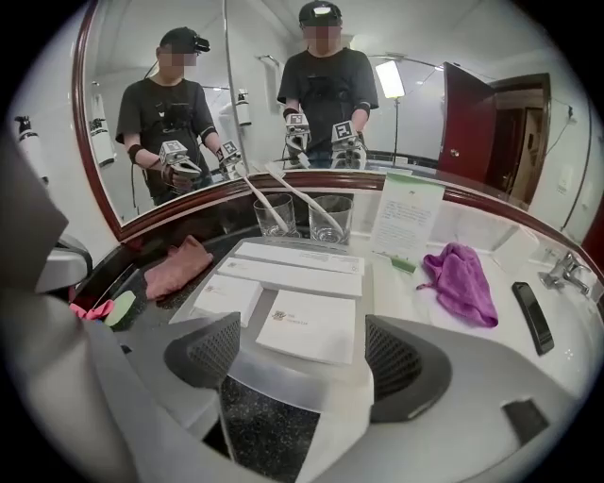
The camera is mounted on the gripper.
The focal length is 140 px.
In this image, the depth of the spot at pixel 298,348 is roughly 10.5 centimeters.
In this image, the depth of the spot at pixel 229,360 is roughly 6.3 centimeters.
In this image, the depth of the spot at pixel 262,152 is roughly 78.3 centimeters.
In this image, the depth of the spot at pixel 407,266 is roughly 20.8 centimeters.
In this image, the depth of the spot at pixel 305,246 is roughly 21.0 centimeters.
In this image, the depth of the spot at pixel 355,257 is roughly 18.2 centimeters.
